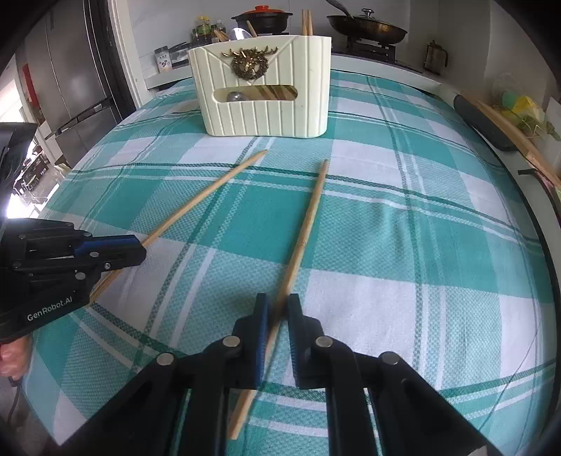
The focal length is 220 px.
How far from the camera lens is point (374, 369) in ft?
0.214

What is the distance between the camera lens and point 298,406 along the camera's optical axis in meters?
0.093

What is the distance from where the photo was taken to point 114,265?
12.4cm

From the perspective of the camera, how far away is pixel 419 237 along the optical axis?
0.488 feet

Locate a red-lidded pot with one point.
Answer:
[261, 19]

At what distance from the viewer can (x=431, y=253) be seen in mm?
140

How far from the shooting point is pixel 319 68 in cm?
16.1

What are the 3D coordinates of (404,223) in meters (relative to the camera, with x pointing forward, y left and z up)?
(0.157, -0.107, 0.016)

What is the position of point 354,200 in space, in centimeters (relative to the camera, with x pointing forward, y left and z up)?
(17.4, -6.7, 3.6)

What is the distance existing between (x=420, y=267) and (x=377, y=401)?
0.371 ft

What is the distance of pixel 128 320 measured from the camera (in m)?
0.122

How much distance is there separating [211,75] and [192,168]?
0.112m

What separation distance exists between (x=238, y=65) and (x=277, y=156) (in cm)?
11.3

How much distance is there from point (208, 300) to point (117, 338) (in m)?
0.081

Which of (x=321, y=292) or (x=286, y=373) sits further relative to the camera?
(x=321, y=292)

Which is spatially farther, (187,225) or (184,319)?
(187,225)

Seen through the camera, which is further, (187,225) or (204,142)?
(204,142)

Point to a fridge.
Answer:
(73, 77)

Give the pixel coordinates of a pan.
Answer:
(366, 26)

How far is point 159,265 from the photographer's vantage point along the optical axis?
0.147 meters
